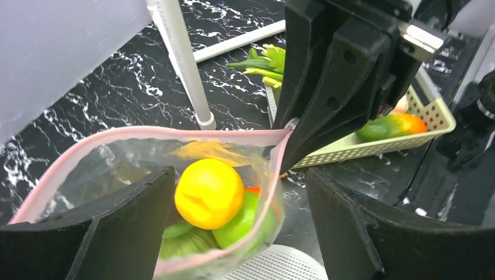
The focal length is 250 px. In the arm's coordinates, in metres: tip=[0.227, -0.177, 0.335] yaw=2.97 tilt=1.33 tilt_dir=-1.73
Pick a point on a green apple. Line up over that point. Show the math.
Green apple: pixel (245, 221)
Spot straight below the gripper: (249, 215)
Error right in the picture ~ -0.004 m
Error up in the picture ~ -0.007 m
Picture right, in the arm's axes = (cos(yaw), sin(yaw)) = (cos(2.97), sin(2.97)) = (-0.985, 0.171)
Picture up, in the arm's axes = (-sin(yaw), cos(yaw)) = (-0.171, -0.985)
Move = error right * picture right + error up * picture up = -0.004 * (-0.985, 0.171) + (-0.007) * (-0.171, -0.985) = (0.005, 0.006) m
Target = tip + move = (0.227, -0.177) + (0.005, 0.006) = (0.232, -0.171) m
Length of the move = sqrt(0.005**2 + 0.006**2) = 0.008 m
Already lined up (within 0.02 m)? 0.008 < 0.02, so yes
